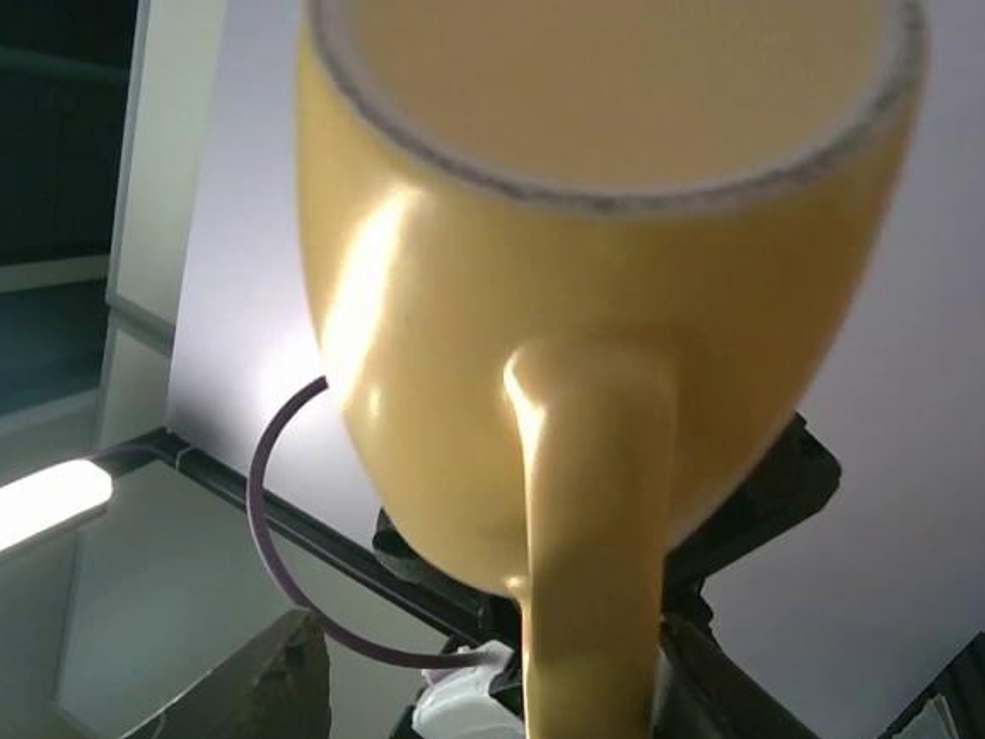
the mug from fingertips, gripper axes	0.8 centimetres right, 6.2 centimetres up, 1.6 centimetres back
